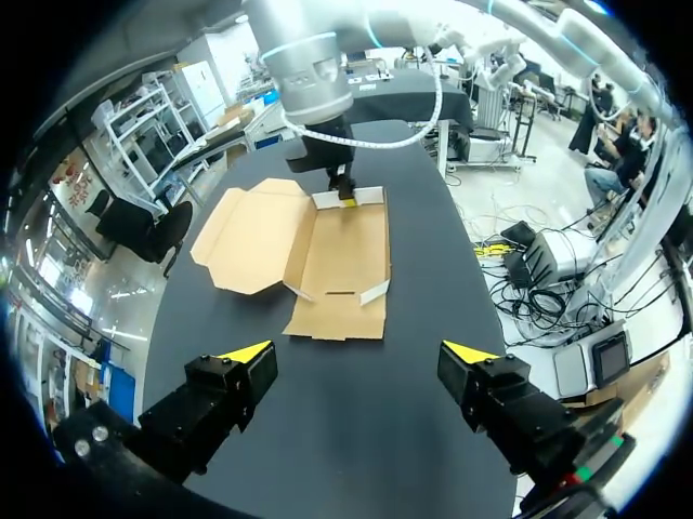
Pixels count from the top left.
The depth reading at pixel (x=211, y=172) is 106.2 inches.
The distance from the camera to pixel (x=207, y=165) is 107.7 inches.
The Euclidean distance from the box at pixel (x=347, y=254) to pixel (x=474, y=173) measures 67.6 inches.
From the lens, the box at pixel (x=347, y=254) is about 15.0 inches away.
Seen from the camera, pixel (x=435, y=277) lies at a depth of 13.1 inches.
